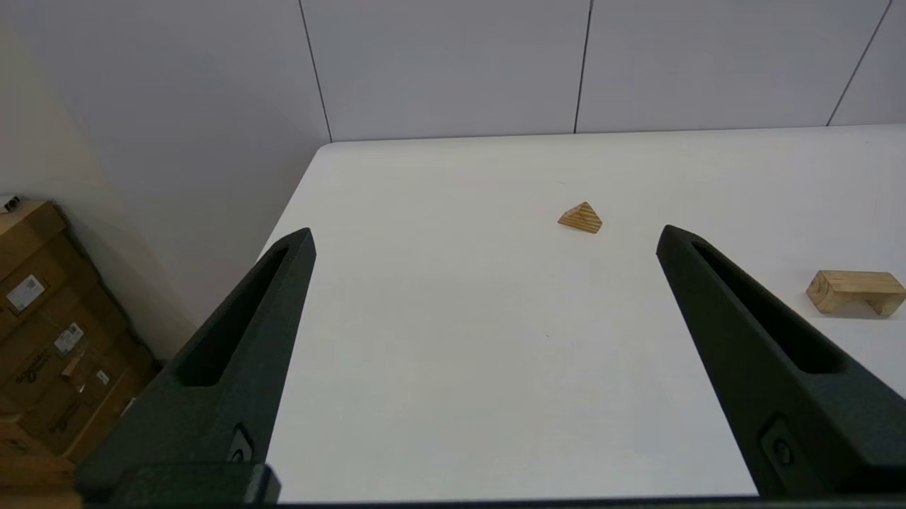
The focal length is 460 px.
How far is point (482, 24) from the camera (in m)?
0.622
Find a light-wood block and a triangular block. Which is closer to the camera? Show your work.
Light-wood block: at (838, 287), depth ≈ 40.6 cm
Triangular block: at (580, 218), depth ≈ 54.7 cm
Depths: 40.6 < 54.7
Answer: light-wood block
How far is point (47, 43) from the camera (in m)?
0.630
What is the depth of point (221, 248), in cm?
87.3
